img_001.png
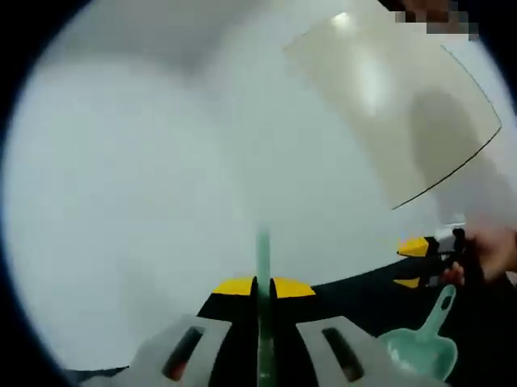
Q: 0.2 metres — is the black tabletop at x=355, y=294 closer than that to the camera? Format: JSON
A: {"value": false}
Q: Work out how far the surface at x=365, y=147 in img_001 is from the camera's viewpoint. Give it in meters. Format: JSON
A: {"value_m": 0.416}
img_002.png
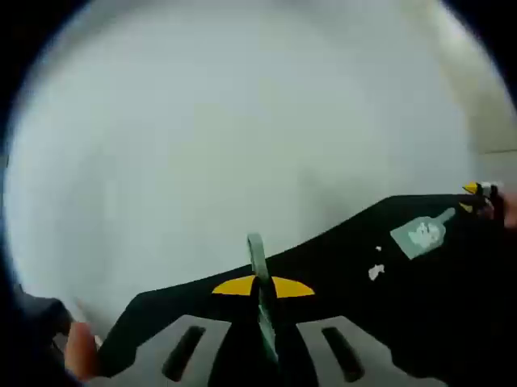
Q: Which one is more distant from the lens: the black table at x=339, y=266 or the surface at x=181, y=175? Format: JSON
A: {"value": "surface at x=181, y=175"}
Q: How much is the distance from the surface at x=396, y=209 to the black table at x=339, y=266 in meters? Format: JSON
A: {"value_m": 0.408}
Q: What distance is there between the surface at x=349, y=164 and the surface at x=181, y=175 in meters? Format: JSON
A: {"value_m": 0.647}
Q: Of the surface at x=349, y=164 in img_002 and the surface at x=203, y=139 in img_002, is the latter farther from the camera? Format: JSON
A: {"value": false}
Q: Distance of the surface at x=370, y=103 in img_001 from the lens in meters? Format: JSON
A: {"value_m": 0.379}
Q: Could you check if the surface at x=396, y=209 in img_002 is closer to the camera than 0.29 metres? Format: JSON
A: {"value": false}
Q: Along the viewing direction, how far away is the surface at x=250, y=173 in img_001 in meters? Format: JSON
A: {"value_m": 0.717}
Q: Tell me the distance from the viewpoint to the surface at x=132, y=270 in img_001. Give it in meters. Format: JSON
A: {"value_m": 0.344}
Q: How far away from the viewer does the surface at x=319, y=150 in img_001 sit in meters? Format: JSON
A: {"value_m": 0.517}
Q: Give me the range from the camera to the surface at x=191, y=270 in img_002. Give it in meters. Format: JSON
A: {"value_m": 0.478}
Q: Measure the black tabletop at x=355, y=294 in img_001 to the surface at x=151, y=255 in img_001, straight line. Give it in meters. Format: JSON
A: {"value_m": 0.574}
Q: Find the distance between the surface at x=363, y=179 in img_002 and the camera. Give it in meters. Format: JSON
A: {"value_m": 0.684}
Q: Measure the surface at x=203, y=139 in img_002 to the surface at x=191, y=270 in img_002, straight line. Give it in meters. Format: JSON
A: {"value_m": 0.414}
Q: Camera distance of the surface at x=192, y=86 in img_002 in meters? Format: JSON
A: {"value_m": 0.467}
